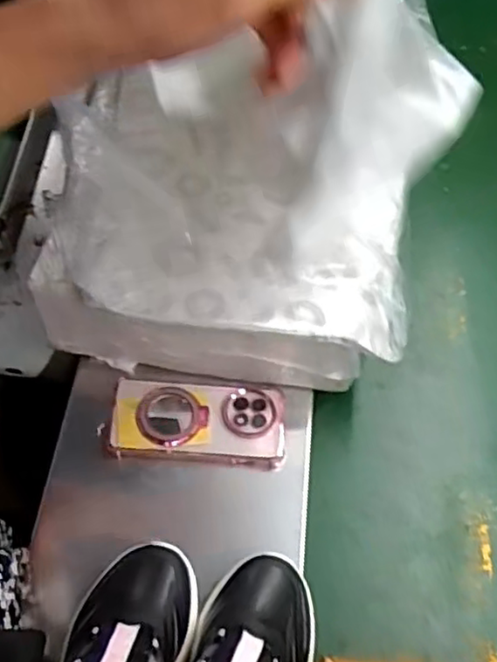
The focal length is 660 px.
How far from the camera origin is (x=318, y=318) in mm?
586

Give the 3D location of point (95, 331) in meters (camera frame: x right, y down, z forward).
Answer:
(-0.142, 0.000, 0.607)

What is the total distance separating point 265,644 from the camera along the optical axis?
455mm

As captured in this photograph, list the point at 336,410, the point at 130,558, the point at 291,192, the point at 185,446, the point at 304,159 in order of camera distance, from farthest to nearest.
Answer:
the point at 336,410, the point at 185,446, the point at 130,558, the point at 291,192, the point at 304,159

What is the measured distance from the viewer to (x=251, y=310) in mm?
590

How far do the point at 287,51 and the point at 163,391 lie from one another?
14.67 inches

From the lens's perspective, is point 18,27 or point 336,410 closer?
point 18,27

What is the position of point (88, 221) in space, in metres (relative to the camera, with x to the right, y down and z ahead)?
(-0.149, -0.102, 0.612)

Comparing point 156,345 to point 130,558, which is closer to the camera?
point 130,558

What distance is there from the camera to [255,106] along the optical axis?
14.52 inches

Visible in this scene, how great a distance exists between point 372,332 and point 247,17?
36.7 cm

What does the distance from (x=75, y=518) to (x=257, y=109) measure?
2.223 feet

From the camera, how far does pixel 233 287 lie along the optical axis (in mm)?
599

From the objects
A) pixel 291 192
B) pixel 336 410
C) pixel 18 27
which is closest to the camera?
pixel 18 27

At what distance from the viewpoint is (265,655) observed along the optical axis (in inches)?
17.65

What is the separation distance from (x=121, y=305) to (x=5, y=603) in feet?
0.821

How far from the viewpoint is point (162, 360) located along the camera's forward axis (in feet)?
2.088

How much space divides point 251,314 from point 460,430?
253 millimetres

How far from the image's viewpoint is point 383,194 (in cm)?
65.9

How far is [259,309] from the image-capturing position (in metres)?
0.590

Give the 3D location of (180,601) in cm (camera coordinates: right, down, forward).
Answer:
(-5.2, 20.8, 49.1)

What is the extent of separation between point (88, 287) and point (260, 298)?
0.499 feet
